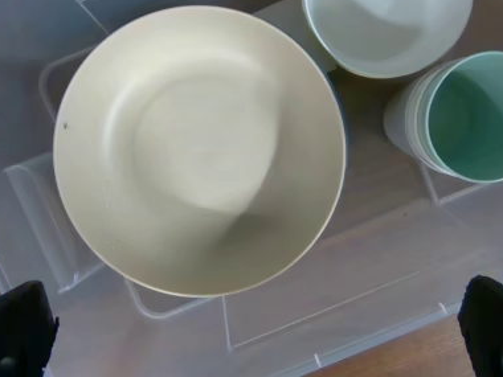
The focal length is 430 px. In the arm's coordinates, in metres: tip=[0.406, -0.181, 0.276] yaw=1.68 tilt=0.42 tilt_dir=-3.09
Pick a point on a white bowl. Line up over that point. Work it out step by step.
White bowl: pixel (200, 138)
Where the gripper would land: (252, 179)
Error right in the picture ≈ -0.043 m
Error up in the picture ≈ 0.033 m
Picture right, in the arm's axes = (cos(yaw), sin(yaw)) = (cos(1.68), sin(1.68)) = (-0.109, 0.994)
Picture up, in the arm's axes = (-sin(yaw), cos(yaw)) = (-0.994, -0.109)
Move = error right · picture right + error up · picture up = -0.043 · (-0.109, 0.994) + 0.033 · (-0.994, -0.109) = (-0.028, -0.046) m
New position = tip + move = (0.406, -0.181) + (-0.028, -0.046) = (0.378, -0.227) m
Distance to move = √((-0.028)² + (-0.046)²) = 0.054 m
Lined up before the move (within 0.02 m)? 0.054 ≥ 0.02, so no
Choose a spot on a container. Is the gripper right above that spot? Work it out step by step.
Container: pixel (426, 229)
Where the gripper would land: (252, 179)
Error right in the picture ≈ 0.157 m
Error up in the picture ≈ -0.048 m
Picture right, in the arm's axes = (cos(yaw), sin(yaw)) = (cos(1.68), sin(1.68)) = (-0.109, 0.994)
Picture up, in the arm's axes = (-sin(yaw), cos(yaw)) = (-0.994, -0.109)
Move = error right · picture right + error up · picture up = 0.157 · (-0.109, 0.994) + (-0.048) · (-0.994, -0.109) = (0.031, 0.161) m
New position = tip + move = (0.406, -0.181) + (0.031, 0.161) = (0.437, -0.020) m
Distance to move = √(0.031² + 0.161²) = 0.164 m
Lined up (within 0.02 m)? 0.164 ≥ 0.02, so no
